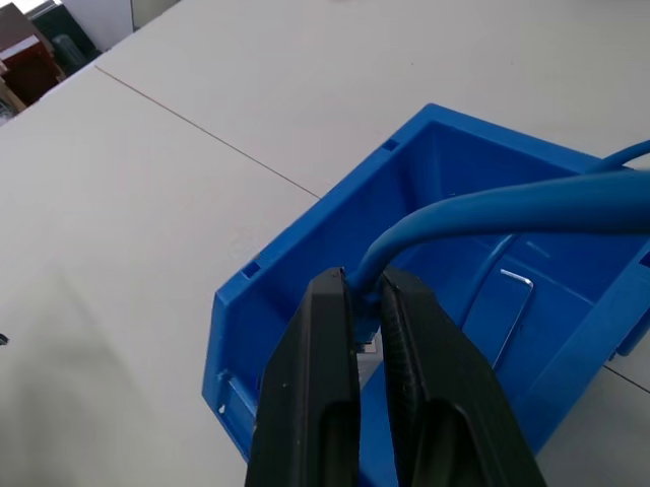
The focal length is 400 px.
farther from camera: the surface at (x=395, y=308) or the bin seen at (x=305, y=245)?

The bin seen at (x=305, y=245).

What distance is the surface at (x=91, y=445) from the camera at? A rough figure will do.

252 millimeters.

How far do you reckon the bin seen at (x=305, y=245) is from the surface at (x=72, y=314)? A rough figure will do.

255 millimeters.

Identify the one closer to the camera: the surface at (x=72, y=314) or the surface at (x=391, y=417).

The surface at (x=391, y=417).

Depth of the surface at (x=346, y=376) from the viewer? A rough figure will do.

60 millimeters.

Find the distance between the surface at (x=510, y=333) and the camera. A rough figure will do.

204 millimeters.

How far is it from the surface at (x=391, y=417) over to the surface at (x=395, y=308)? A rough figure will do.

20 millimeters.

